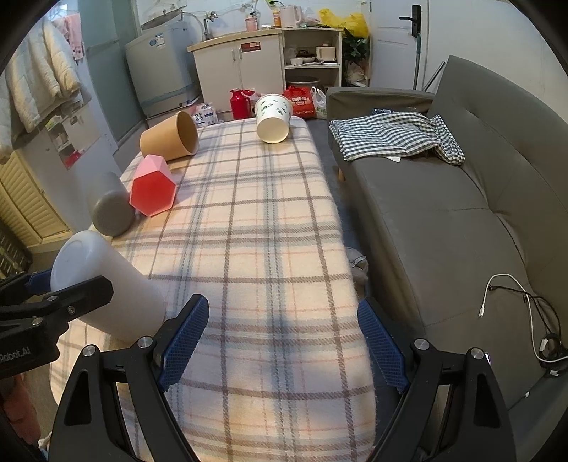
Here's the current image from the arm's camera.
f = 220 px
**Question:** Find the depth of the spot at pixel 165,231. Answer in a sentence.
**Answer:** Relative to the camera, the spot at pixel 165,231 sits at a depth of 24.6 centimetres.

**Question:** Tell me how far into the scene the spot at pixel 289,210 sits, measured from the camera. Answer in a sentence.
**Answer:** From the lens, the spot at pixel 289,210 is about 24.9 centimetres away.

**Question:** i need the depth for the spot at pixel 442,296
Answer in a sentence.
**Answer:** In this image, the depth of the spot at pixel 442,296 is roughly 35.9 centimetres.

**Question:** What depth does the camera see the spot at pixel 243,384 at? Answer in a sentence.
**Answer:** The spot at pixel 243,384 appears at a camera distance of 14.2 centimetres.

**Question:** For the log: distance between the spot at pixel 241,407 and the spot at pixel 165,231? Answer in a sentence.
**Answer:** The segment joining the spot at pixel 241,407 and the spot at pixel 165,231 has a length of 21.5 centimetres.

